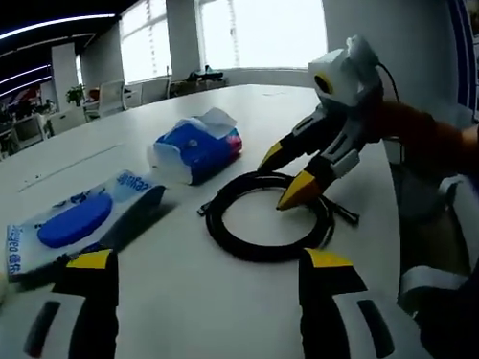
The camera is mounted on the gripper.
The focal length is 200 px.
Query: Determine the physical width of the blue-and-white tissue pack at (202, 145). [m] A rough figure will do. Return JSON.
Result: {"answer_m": 0.1}
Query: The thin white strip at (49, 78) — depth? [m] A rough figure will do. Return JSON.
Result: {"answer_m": 3.7}
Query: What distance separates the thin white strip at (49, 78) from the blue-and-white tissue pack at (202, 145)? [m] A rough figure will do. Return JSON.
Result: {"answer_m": 5.9}
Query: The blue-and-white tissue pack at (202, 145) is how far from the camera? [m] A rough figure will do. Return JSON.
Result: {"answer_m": 0.3}
